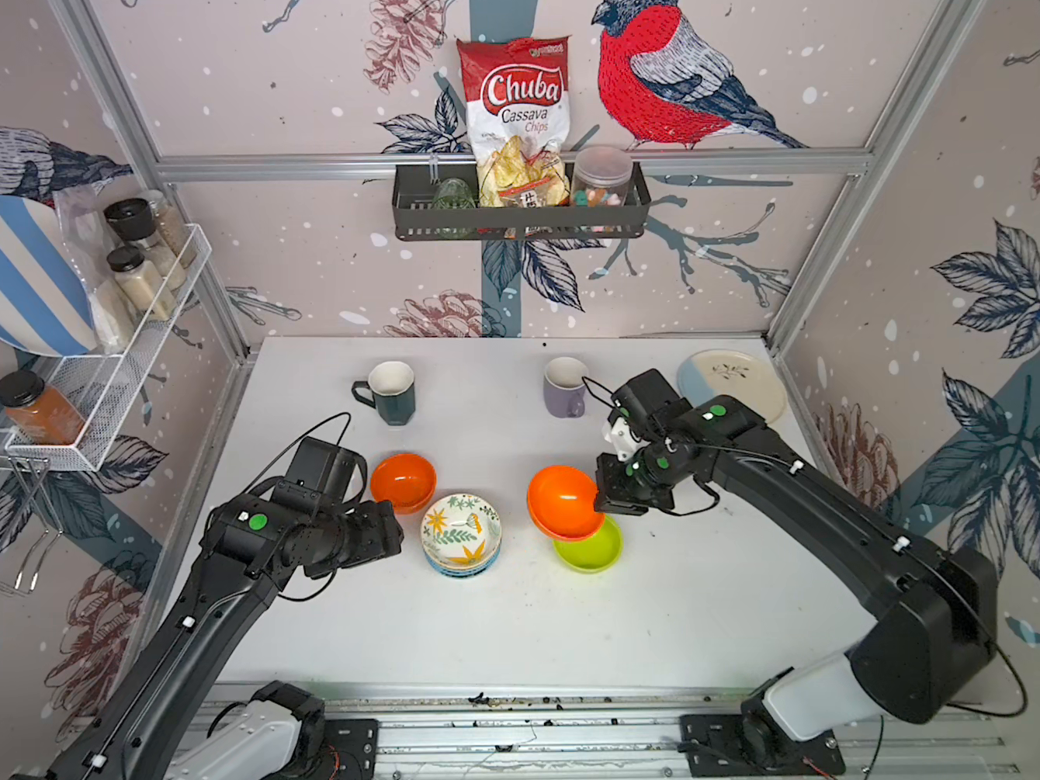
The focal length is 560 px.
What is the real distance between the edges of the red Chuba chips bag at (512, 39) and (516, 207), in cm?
23.0
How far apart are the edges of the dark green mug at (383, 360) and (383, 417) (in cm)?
10.7
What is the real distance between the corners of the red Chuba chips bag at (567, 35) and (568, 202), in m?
0.237
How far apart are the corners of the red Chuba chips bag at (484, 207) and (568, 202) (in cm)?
14.3
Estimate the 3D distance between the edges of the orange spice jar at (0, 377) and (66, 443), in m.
0.096
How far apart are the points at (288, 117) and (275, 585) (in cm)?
75.5
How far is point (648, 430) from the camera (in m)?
0.659
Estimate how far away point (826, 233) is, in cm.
105.2
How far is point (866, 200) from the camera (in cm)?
98.3
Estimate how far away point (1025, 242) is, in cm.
70.0
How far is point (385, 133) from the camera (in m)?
0.938
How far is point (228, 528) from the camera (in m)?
0.495
